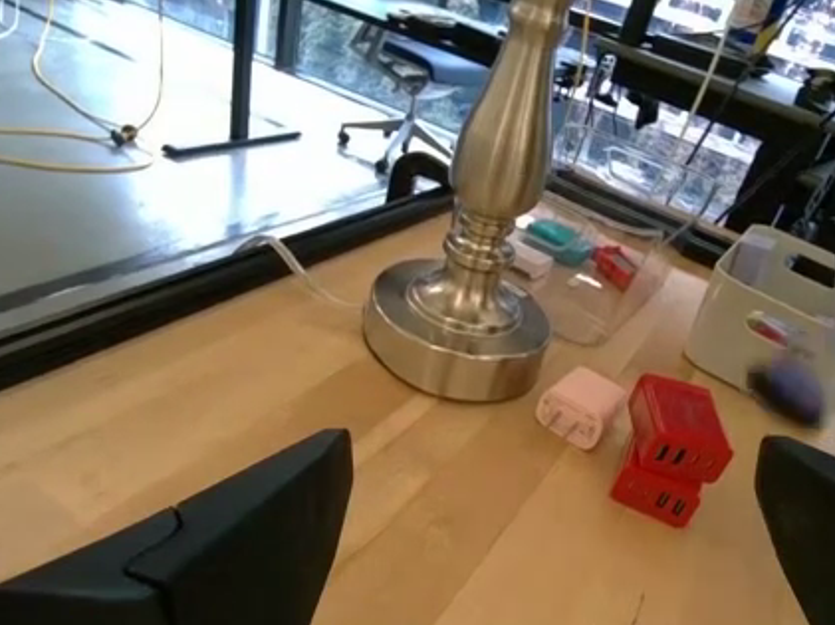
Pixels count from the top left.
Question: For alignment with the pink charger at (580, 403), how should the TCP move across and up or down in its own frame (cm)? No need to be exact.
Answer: 4cm right, 11cm down

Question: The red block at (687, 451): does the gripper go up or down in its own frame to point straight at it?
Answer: down

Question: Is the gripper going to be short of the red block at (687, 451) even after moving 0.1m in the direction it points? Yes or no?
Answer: yes

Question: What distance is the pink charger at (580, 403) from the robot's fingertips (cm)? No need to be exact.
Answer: ~29cm

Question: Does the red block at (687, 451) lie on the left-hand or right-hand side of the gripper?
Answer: right

